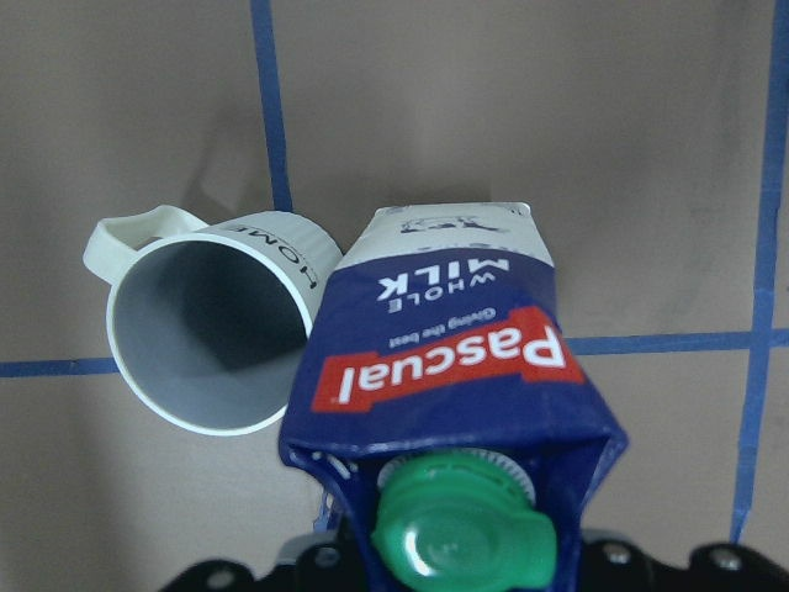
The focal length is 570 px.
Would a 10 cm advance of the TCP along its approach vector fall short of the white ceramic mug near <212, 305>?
yes
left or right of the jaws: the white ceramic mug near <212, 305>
left
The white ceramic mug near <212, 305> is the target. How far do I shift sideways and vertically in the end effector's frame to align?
10.7 cm left and 4.0 cm up
